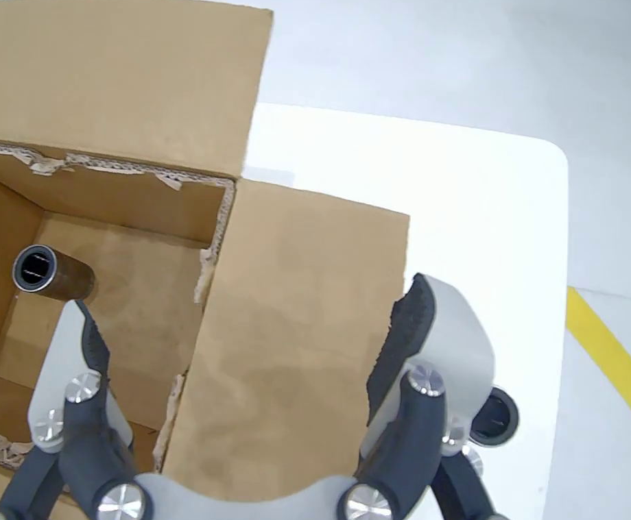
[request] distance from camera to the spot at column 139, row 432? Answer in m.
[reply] 0.29
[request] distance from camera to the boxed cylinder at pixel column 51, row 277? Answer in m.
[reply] 0.28
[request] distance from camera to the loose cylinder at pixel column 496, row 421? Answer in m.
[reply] 0.29
